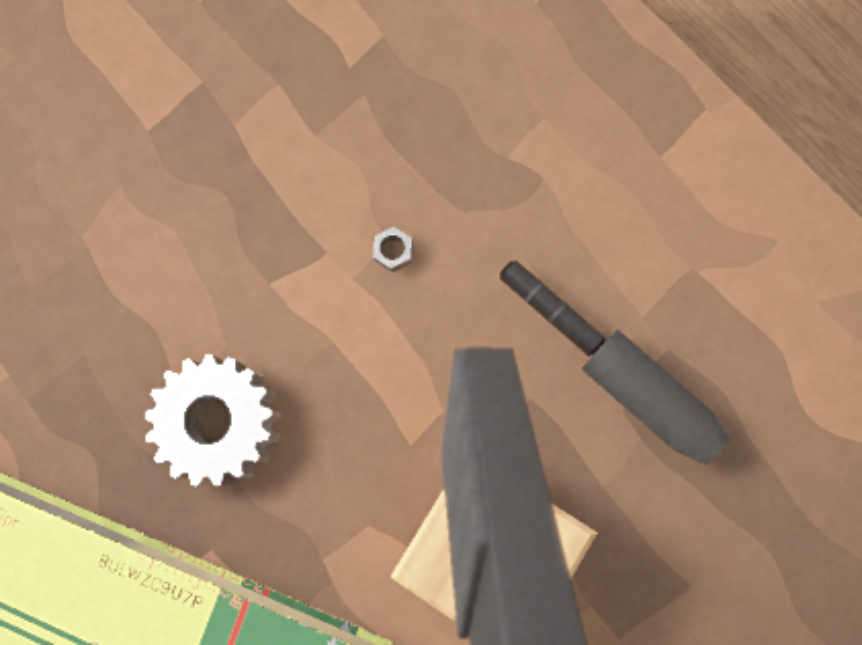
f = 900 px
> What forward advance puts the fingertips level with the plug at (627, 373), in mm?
65 millimetres
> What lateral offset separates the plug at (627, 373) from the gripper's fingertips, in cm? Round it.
right 8 centimetres
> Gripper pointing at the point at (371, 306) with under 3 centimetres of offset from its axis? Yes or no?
no
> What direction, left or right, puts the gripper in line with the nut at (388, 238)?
right
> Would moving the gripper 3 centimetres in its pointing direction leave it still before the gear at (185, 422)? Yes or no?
yes
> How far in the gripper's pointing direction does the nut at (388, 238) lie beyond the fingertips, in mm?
106 millimetres
